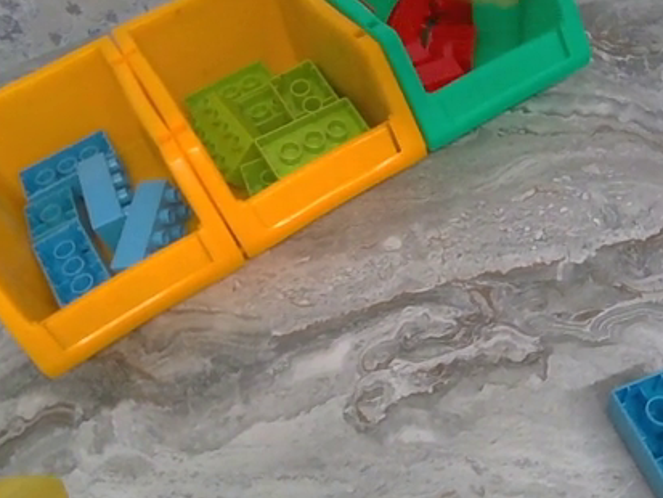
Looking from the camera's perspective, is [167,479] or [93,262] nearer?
[167,479]

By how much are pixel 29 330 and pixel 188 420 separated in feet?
0.30

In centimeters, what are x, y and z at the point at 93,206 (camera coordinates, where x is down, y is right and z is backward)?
(-2.5, -14.3, -39.0)

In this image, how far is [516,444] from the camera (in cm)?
28.4

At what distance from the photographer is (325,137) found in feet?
1.24

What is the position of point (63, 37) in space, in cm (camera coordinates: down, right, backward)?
(-19.1, -24.2, -59.2)

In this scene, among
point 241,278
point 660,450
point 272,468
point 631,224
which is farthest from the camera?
point 241,278

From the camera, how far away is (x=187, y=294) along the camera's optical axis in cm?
34.5

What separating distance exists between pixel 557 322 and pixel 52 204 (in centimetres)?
32.1

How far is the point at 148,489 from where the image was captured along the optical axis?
314mm

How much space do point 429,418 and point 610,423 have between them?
3.31 inches

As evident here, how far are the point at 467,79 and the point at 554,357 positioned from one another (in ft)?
0.55

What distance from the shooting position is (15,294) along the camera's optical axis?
1.092 feet

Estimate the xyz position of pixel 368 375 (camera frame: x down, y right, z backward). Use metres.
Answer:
(0.065, 0.019, -0.322)

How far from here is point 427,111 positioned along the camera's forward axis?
35.8 centimetres

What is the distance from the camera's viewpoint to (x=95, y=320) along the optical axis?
0.34 m

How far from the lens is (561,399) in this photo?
0.955 ft

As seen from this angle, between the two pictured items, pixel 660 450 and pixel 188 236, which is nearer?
pixel 660 450

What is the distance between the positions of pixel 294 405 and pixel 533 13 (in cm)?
28.1

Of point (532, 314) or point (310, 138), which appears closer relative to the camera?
point (532, 314)

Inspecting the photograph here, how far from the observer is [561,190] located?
1.186 ft

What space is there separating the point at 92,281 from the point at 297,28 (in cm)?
21.1

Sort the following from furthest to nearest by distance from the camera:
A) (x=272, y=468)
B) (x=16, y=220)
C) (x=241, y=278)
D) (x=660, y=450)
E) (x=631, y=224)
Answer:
(x=16, y=220) → (x=241, y=278) → (x=631, y=224) → (x=272, y=468) → (x=660, y=450)
